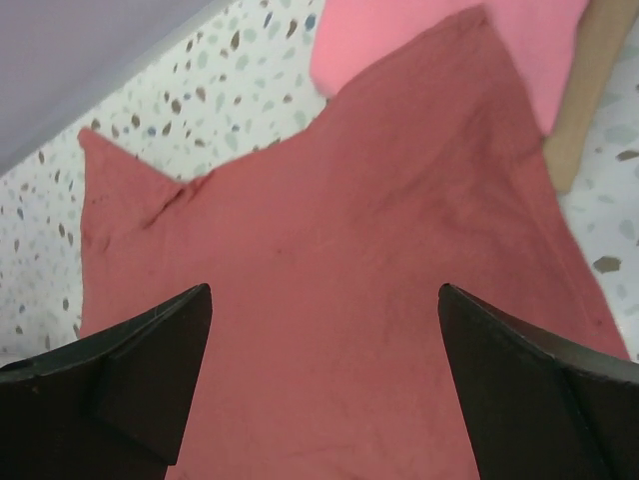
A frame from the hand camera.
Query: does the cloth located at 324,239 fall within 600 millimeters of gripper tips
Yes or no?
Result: yes
